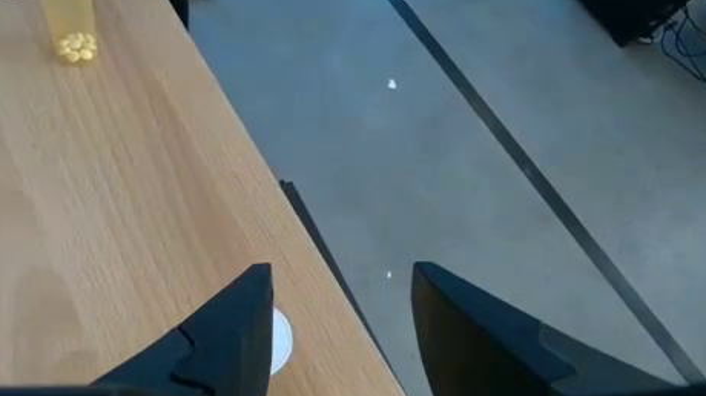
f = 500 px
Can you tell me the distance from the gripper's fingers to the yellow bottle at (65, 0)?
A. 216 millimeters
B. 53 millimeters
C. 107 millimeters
A. 216 millimeters
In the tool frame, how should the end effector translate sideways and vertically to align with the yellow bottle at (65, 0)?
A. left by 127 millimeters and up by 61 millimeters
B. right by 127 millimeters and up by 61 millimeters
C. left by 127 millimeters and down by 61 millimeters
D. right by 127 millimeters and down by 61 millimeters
A. left by 127 millimeters and up by 61 millimeters
